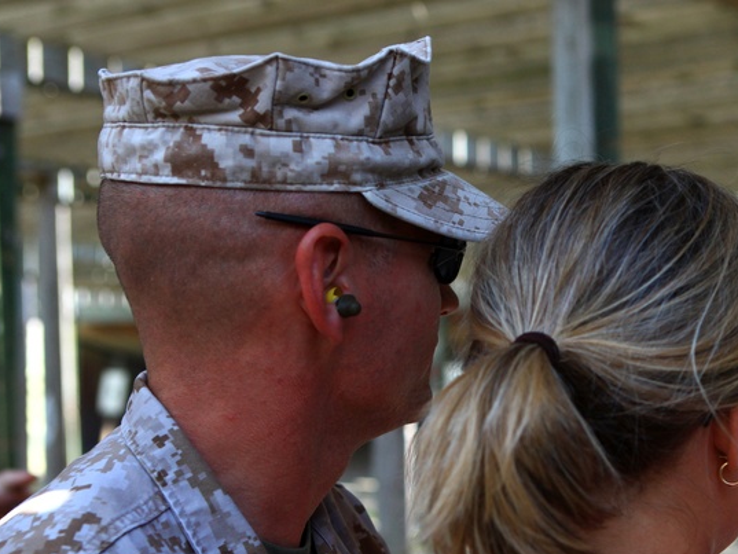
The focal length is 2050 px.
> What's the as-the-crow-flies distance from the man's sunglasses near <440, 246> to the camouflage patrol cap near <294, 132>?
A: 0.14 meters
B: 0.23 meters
A: 0.14 meters
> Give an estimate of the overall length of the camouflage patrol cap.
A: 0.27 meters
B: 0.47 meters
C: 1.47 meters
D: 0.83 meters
A: 0.27 meters
